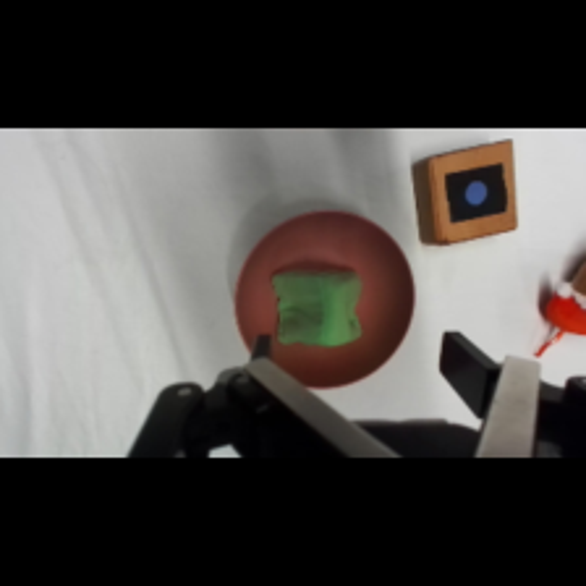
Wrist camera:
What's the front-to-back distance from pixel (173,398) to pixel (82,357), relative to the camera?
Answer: 25.6 cm.
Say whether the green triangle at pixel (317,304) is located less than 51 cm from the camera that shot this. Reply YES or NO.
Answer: YES.
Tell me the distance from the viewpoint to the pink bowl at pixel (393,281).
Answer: 32.6 cm.
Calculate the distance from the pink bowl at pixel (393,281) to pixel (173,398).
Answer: 27.3 cm.
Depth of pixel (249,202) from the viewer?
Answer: 33.5 cm.
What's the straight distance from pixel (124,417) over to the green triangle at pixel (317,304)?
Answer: 26.4 cm.
